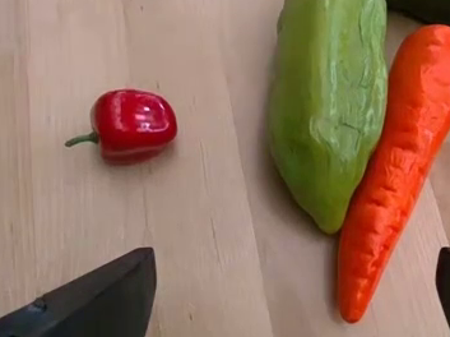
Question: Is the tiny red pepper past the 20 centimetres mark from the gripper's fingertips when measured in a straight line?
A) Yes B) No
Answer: B

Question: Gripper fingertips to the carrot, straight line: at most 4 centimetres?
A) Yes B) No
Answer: B

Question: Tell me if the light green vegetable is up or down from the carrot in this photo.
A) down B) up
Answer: B

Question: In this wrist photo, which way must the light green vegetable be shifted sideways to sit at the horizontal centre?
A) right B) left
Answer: B

